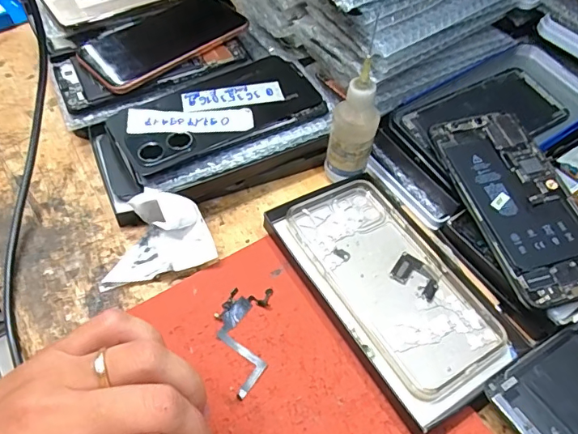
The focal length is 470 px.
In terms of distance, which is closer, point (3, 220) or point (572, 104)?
point (3, 220)

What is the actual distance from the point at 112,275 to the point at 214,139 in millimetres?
123

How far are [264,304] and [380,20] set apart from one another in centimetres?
21.1

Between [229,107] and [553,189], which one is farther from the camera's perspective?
[229,107]

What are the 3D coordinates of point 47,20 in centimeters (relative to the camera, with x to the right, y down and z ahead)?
(-22.4, -18.2, 43.7)

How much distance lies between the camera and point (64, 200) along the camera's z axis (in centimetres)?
36.4

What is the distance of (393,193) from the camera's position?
0.378 meters

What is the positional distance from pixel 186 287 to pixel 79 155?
0.531 feet

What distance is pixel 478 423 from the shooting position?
0.917 ft

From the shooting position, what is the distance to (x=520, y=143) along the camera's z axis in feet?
1.162

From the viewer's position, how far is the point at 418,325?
31.3 centimetres

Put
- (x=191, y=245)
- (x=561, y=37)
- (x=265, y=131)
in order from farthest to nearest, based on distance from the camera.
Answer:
(x=561, y=37) → (x=265, y=131) → (x=191, y=245)

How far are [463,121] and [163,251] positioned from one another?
0.247 meters

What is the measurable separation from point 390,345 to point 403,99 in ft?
0.650

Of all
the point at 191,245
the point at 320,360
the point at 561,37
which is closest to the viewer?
the point at 320,360

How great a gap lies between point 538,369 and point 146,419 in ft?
0.750

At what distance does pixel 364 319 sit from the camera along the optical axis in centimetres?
31.2

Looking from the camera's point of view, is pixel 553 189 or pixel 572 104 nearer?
pixel 553 189

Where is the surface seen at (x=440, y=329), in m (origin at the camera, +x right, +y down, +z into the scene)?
(0.101, 0.075, 0.312)

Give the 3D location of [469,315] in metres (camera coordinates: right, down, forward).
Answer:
(0.123, 0.067, 0.321)

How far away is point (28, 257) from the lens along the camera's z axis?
0.331 meters

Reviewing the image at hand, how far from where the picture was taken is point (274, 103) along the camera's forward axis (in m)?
0.380

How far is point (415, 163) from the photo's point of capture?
1.201 feet
